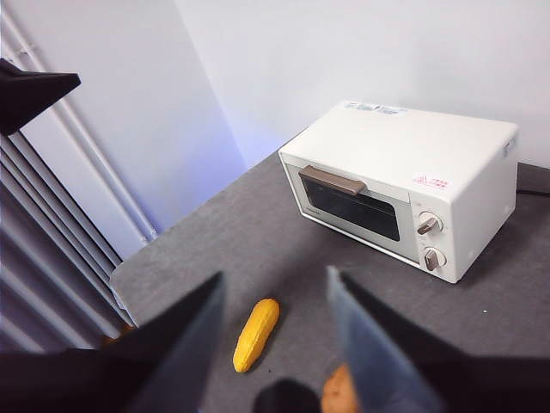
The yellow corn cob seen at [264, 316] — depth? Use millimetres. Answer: It's 670 mm away.
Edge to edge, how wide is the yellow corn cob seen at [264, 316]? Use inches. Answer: My estimate is 1.7 in.
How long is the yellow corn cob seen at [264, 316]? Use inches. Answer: I'd put the yellow corn cob seen at [264, 316] at 5.1 in.
